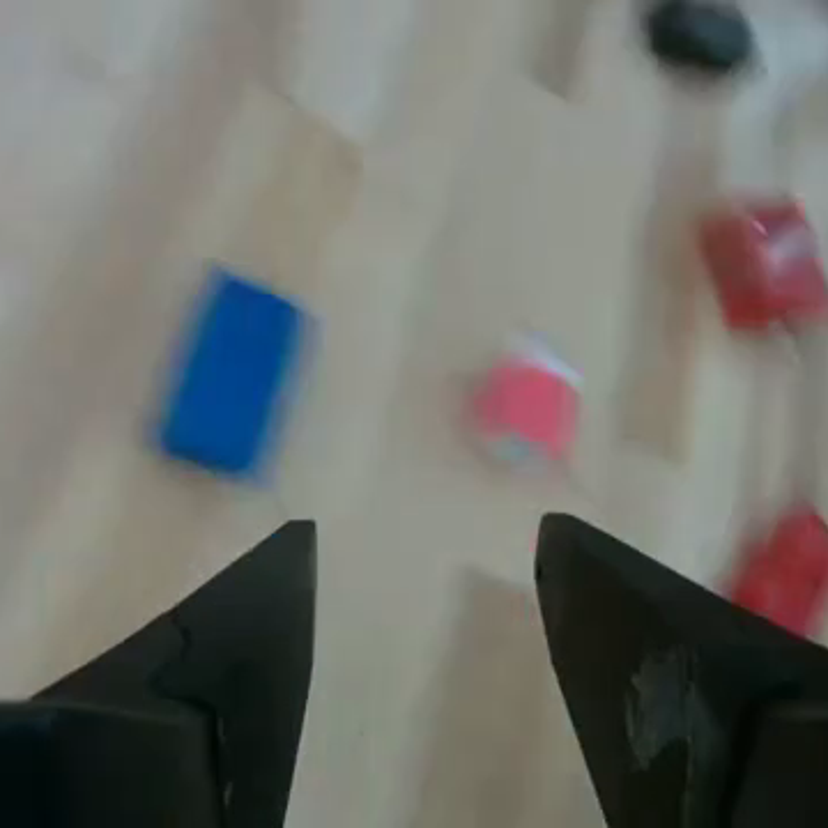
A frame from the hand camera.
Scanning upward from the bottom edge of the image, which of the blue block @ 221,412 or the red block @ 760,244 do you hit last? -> the red block
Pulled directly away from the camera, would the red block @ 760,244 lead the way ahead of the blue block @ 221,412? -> yes
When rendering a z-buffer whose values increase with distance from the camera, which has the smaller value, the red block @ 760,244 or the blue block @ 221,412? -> the blue block
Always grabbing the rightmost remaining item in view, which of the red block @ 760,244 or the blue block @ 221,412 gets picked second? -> the blue block
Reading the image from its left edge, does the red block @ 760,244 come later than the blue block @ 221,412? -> yes
